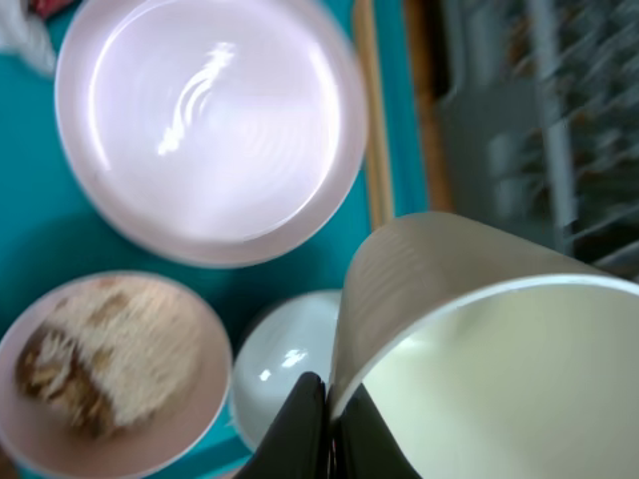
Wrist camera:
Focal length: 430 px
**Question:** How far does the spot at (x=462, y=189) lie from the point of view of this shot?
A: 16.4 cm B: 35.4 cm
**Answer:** B

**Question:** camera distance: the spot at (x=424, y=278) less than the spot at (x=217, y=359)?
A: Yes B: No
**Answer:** A

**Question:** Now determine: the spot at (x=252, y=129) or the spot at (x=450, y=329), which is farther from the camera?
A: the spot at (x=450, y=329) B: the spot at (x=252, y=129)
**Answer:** B

